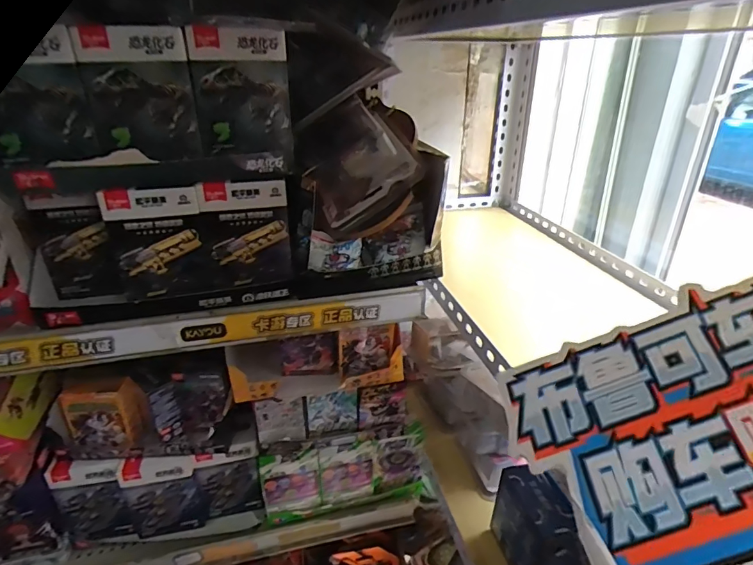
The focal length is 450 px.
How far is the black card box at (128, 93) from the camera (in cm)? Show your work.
Endpoints: (149, 26), (149, 159)
Physical span ≈ 13.0 cm
Span in pixels = 159 − 26 = 133 px
Distance = focal length × physical span ÷ span in pixels = 450 × 13.0 ÷ 133 = 44.0 cm
